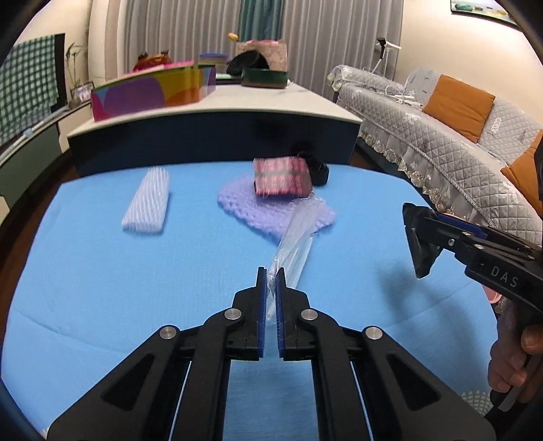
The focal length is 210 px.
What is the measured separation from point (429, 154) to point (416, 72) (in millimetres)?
1378

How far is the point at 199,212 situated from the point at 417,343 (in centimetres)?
29.1

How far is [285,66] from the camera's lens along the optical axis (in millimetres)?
699

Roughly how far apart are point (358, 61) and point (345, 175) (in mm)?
2205

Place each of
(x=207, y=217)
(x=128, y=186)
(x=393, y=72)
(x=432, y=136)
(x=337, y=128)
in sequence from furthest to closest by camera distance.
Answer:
(x=393, y=72), (x=432, y=136), (x=337, y=128), (x=128, y=186), (x=207, y=217)

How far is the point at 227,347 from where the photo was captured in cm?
6.0

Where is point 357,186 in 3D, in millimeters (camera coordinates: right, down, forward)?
(147, -59, 333)

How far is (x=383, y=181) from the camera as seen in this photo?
36.3 centimetres

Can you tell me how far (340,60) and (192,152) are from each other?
7.175ft

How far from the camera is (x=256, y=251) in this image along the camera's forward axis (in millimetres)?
217

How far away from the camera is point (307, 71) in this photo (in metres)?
1.70

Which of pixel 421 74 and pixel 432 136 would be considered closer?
pixel 432 136

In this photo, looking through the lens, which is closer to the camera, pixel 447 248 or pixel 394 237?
pixel 447 248

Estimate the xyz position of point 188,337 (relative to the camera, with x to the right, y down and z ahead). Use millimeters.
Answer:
(-32, 44, 66)

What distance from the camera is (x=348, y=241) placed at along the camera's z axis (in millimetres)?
239

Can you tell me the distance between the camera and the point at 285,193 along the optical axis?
25.8 cm

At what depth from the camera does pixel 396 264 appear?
0.711 feet
